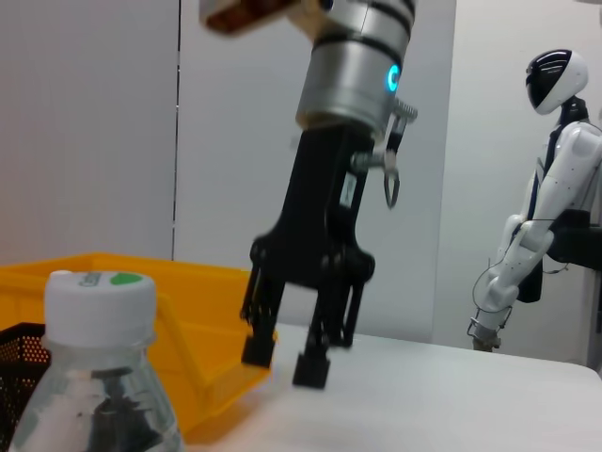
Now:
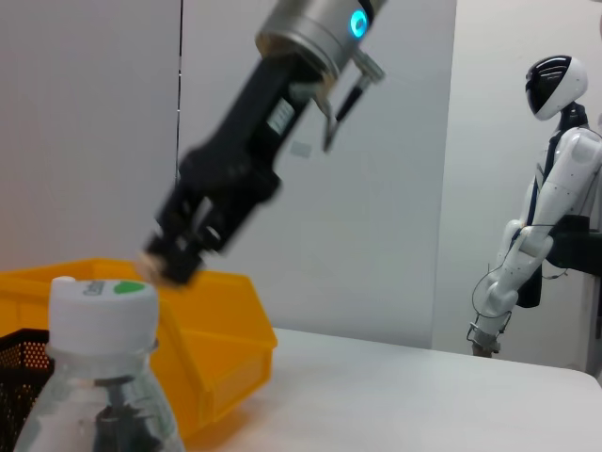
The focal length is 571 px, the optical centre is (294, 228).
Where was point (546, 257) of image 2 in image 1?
[546, 252]
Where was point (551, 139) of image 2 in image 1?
[552, 134]
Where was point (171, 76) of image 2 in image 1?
[170, 71]
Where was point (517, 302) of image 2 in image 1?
[518, 297]
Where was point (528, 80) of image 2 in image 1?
[528, 74]
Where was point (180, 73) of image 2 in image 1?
[178, 69]
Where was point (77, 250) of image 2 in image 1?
[77, 245]
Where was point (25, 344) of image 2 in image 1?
[24, 338]
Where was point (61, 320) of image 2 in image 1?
[58, 312]
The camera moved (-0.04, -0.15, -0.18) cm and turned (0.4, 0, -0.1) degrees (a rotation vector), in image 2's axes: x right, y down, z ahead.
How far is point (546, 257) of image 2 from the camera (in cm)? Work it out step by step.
Same point in image 1: (546, 252)
Lens distortion: small
Corrected for the turn = (546, 252) rotated by (-0.4, 0, 0.1) degrees = (546, 256)
Shift in y = 256 - 257 = -1 px, too small to triangulate
Depth by eye ~ 191.2 cm
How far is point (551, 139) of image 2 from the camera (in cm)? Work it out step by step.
Same point in image 1: (552, 134)
Lens distortion: small
Corrected for the turn = (552, 134) rotated by (-0.4, 0, 0.1) degrees = (552, 139)
Shift in x = 552 - 551 = 1 px, too small to triangulate
Depth by eye ~ 189.0 cm
